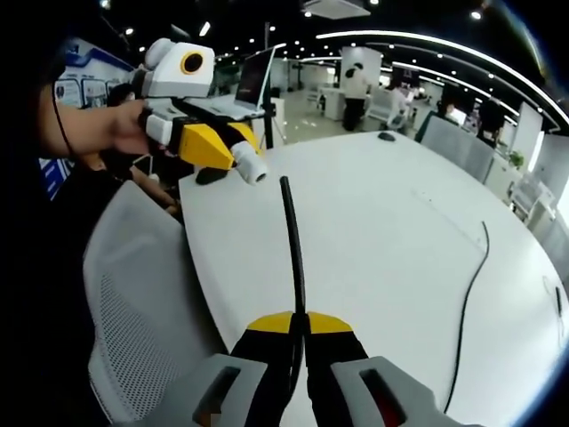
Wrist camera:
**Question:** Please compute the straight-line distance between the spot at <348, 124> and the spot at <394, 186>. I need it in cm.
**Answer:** 322.7 cm.

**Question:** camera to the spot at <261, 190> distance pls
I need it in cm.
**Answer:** 46.1 cm.

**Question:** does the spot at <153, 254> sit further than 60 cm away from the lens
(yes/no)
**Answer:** No.

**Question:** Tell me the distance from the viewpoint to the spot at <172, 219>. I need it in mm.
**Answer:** 362 mm.

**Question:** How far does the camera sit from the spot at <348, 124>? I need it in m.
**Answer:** 3.104 m.

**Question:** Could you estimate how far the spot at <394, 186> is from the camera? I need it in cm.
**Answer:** 49.1 cm.

